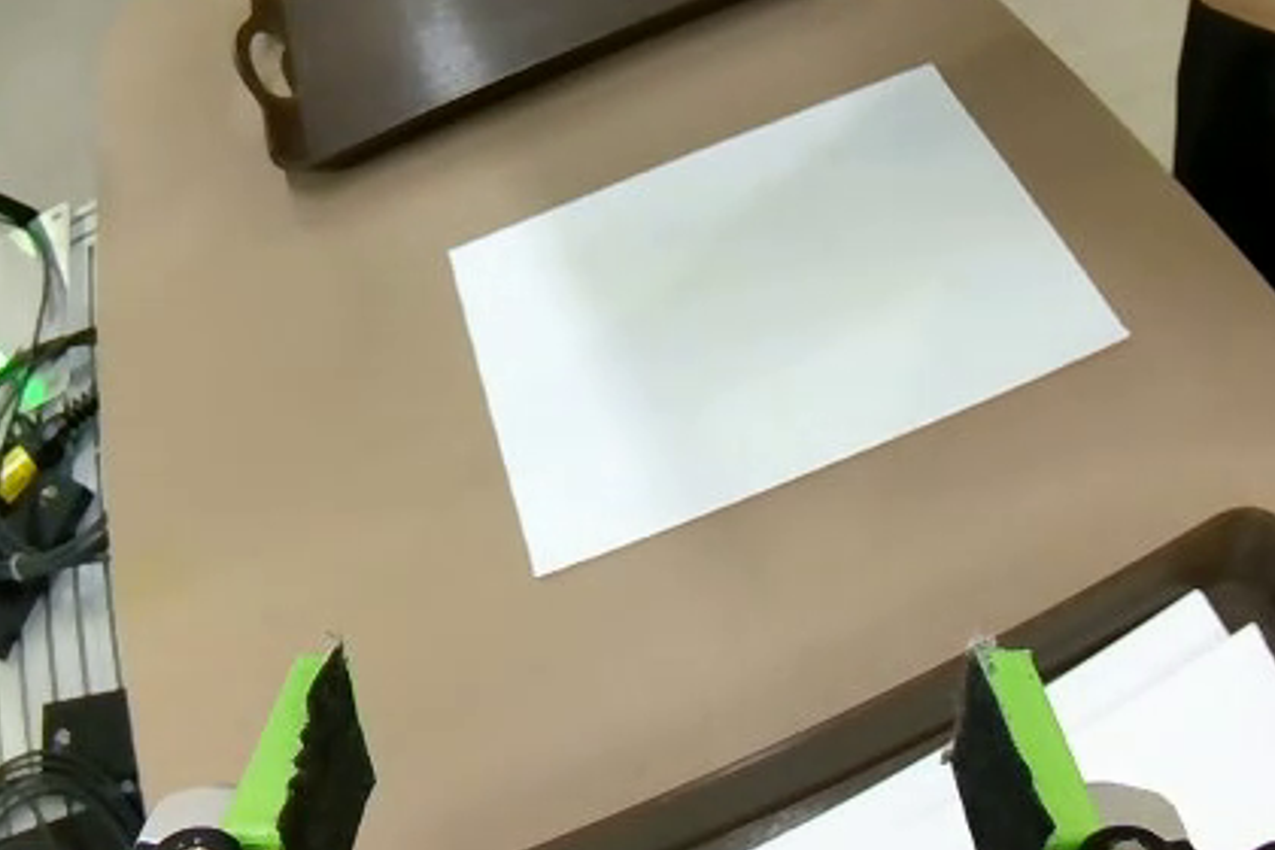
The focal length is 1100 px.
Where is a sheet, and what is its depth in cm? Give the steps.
Location: (842, 274)
Opposite edges: (494, 416), (1032, 200)
Span in the image = √((1032 − 494)² + (416 − 200)²) = 580 px
Physical span ≈ 29.4 cm
Distance from the camera = focal length × physical span ÷ span in the image = 1100 × 29.4 ÷ 580 = 55.8 cm
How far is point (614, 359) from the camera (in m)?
0.541
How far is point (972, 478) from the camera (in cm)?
46.4
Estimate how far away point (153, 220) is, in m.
0.689
